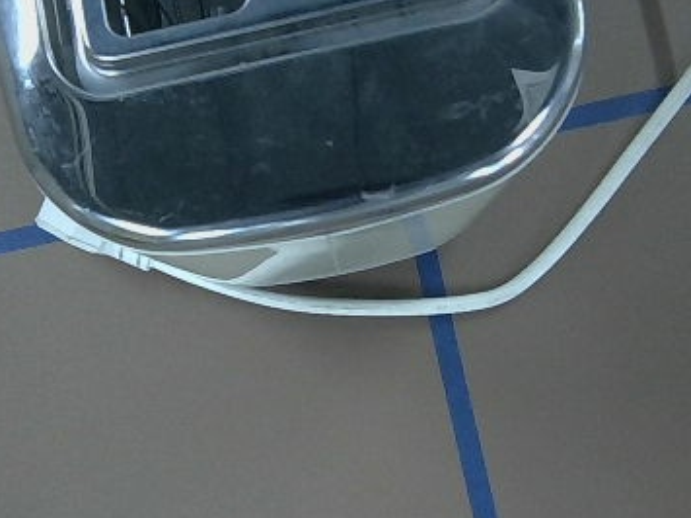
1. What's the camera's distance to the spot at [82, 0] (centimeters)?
22.6
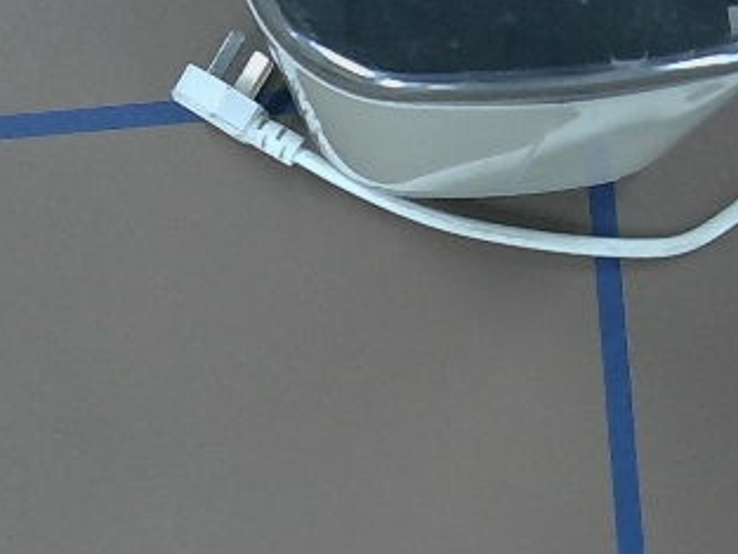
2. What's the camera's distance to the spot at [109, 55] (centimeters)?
44.3
